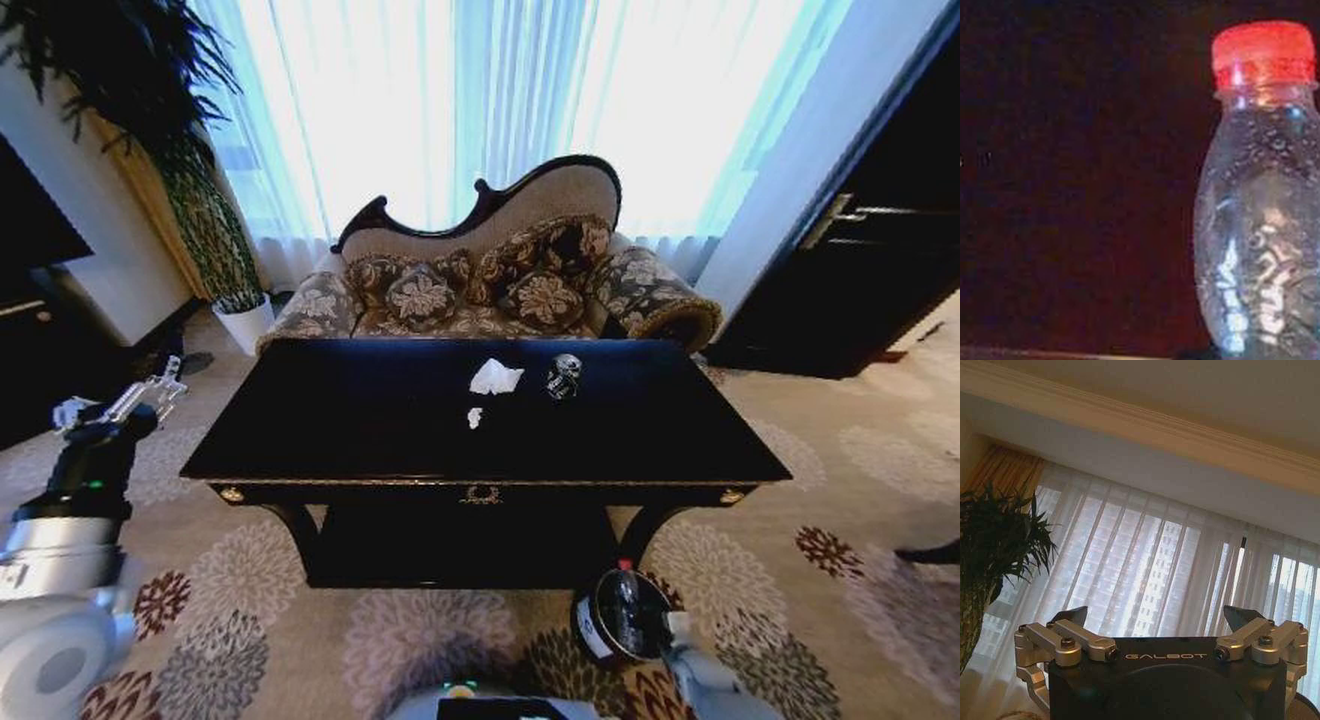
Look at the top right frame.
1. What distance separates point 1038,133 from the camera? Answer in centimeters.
64.9 cm
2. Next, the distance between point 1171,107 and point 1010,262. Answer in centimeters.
20.4 cm
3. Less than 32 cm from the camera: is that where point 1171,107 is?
nope
